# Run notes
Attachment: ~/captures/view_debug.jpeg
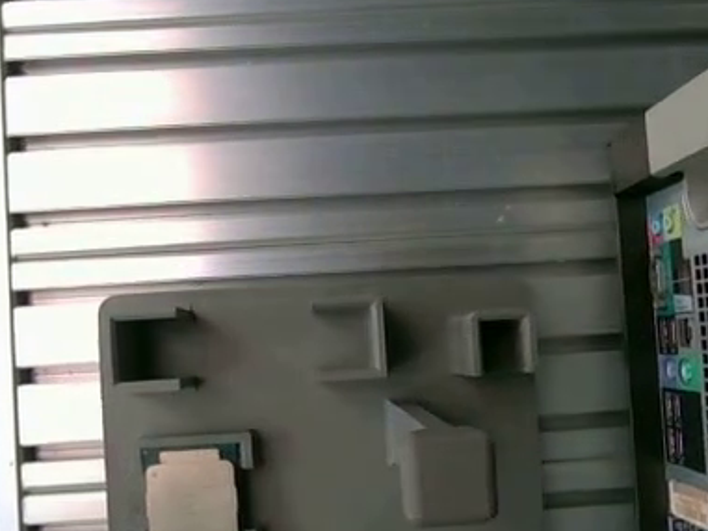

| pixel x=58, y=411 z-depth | 367 millimetres |
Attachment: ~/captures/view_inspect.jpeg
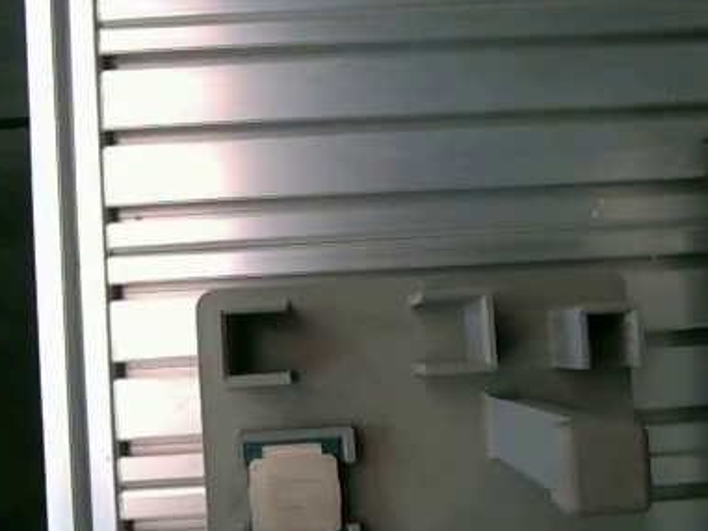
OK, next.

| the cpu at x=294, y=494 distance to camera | 345 millimetres |
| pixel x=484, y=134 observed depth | 391 millimetres |
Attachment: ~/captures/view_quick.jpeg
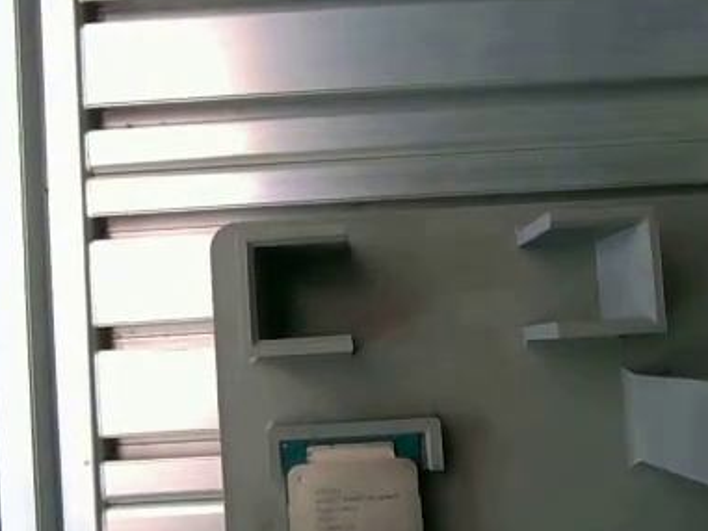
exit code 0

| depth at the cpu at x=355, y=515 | 234 millimetres |
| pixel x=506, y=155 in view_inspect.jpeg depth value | 391 millimetres |
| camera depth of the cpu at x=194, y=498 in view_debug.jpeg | 344 millimetres |
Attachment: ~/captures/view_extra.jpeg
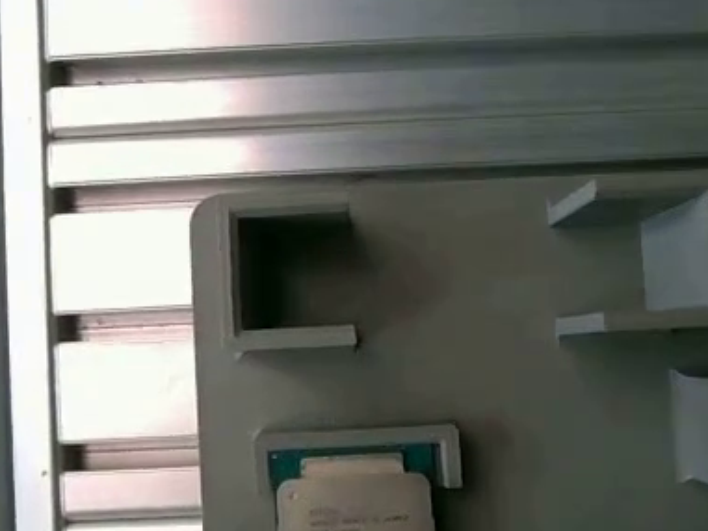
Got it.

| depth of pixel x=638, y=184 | 186 millimetres |
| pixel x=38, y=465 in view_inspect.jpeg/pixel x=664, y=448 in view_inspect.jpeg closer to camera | pixel x=664, y=448 in view_inspect.jpeg |
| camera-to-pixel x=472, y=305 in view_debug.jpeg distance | 377 millimetres |
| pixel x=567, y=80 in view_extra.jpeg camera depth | 236 millimetres |
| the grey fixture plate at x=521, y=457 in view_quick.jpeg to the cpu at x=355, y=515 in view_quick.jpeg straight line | 62 millimetres |
